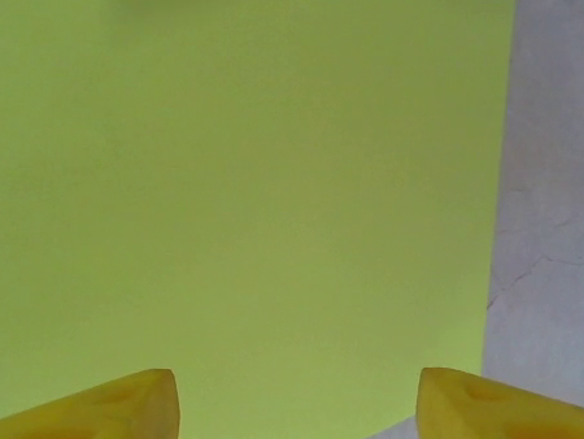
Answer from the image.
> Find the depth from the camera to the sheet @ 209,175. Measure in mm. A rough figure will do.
124 mm
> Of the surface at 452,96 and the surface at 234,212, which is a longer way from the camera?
the surface at 452,96
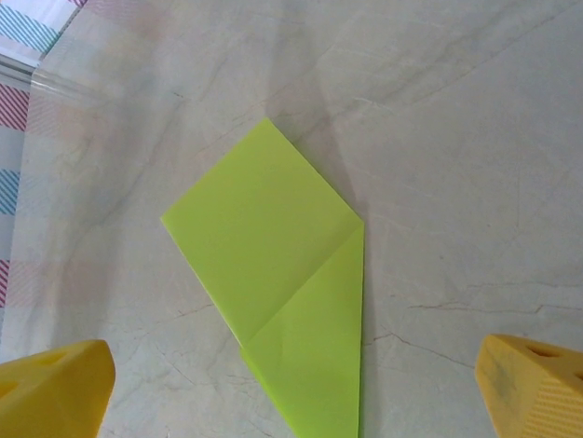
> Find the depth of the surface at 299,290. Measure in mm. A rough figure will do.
192 mm
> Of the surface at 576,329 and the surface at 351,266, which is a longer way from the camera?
the surface at 351,266
